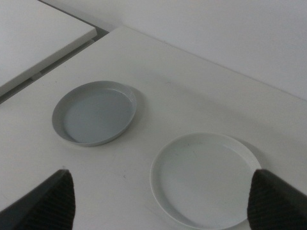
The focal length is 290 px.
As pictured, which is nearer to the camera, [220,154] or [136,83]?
[220,154]

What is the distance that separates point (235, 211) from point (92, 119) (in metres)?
0.33

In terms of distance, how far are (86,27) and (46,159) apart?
467 millimetres

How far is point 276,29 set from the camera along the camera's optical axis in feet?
1.80

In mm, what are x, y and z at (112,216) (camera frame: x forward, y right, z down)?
(467, -67, 165)

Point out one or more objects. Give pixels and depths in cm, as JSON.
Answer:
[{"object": "white bowl", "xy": [204, 178], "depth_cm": 49.7}, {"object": "grey bowl", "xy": [95, 111], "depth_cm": 62.4}]

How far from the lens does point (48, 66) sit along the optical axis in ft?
2.63

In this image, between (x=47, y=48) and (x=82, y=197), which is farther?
(x=47, y=48)

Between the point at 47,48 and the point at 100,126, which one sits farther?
the point at 47,48

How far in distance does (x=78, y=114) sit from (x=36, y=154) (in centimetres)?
12.0

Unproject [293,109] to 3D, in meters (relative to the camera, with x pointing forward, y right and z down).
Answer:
(0.590, 0.278, -0.012)

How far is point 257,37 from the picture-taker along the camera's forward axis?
0.58 meters

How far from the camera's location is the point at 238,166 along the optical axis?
509mm

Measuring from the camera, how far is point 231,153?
1.735ft

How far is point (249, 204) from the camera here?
12.1 centimetres

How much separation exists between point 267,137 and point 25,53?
25.86 inches

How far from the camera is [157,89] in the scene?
0.66 metres

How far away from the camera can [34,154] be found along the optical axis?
1.855 feet
